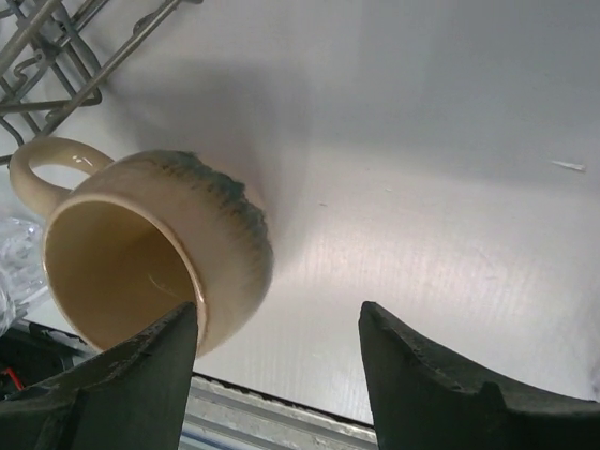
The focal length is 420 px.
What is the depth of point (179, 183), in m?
0.171
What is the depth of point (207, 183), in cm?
17.8
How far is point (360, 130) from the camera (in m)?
0.205
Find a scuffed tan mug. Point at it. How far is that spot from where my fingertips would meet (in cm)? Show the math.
Where the fingertips would meet: at (278, 304), depth: about 14.9 cm
Scuffed tan mug: at (136, 254), depth: about 22.3 cm
Forward = object depth - fingertip depth = 22.3 - 14.9 = 7.4 cm
Right of the fingertips: about -7.7 cm
Down from the fingertips: about -1.8 cm
Straight-line distance = sqrt(forward^2 + right^2 + down^2) = sqrt(7.4^2 + (-7.7)^2 + (-1.8)^2) = 10.8 cm
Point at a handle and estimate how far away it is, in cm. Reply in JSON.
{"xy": [41, 195], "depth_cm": 18.9}
